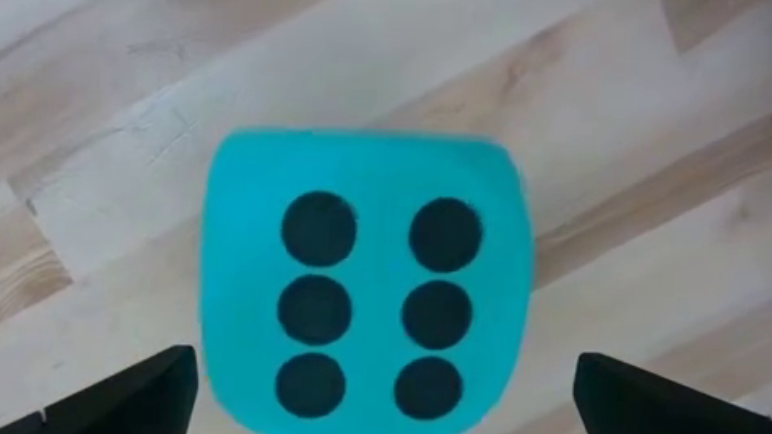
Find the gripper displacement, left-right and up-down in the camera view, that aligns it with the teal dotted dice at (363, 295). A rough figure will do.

The alignment correction needed for the teal dotted dice at (363, 295) in the gripper frame is 0 cm left and 1 cm up.

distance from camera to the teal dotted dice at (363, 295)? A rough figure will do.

The estimated depth of the teal dotted dice at (363, 295) from the camera is 12 cm.

